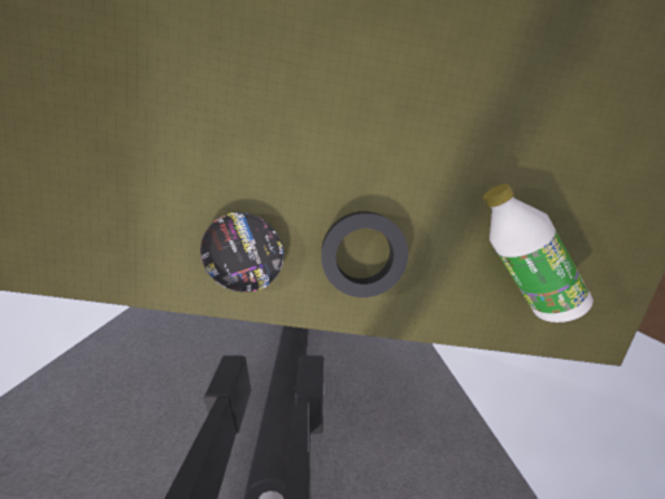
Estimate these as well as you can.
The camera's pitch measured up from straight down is 15°.
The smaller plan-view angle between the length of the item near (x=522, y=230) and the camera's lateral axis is 53°.
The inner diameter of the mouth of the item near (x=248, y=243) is 10.4 centimeters.
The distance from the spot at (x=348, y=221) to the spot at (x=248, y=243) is 13.6 centimeters.
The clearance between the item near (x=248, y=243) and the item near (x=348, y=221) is 4.9 centimeters.
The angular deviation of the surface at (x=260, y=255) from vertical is 90°.
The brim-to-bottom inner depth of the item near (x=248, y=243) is 1.3 centimeters.
